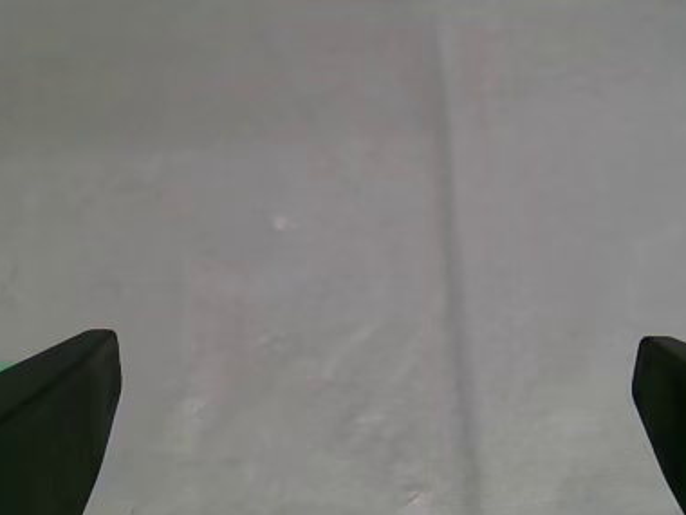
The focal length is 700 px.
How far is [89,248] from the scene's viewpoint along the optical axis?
0.29m

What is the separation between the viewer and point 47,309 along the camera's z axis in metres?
0.28

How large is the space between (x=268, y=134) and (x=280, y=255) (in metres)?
0.05

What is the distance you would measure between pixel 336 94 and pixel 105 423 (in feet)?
0.72

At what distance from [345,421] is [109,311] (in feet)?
0.35

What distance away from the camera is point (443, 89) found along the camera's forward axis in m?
0.30

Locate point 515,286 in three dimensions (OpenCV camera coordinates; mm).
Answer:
(71, 12, 291)

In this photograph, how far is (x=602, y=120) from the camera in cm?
29.9

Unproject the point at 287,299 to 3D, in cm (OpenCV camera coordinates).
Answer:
(-2.3, 1.7, 28.7)

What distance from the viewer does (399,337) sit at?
0.943 feet

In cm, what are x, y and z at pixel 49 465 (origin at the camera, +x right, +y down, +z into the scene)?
(-3.5, 2.5, 8.4)

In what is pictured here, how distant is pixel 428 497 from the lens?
28.5cm

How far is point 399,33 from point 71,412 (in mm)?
250

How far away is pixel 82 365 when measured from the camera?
90 mm

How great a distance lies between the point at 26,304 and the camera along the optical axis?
28.3cm

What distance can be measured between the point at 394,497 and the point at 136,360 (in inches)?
4.64

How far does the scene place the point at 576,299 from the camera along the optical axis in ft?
0.96
